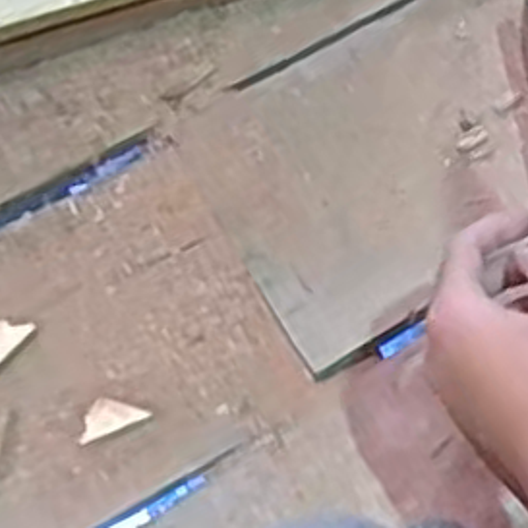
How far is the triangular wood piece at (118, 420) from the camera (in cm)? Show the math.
Edges: (78, 442), (151, 411)
True span ~ 4.1 cm
Apparent span = sqrt((151 - 78)**2 + (442 - 411)**2) = 79 px
Focal length ~ 1150 px
Depth = focal length * true span / apparent span = 1150 * 4.1 / 79 = 59.7 cm
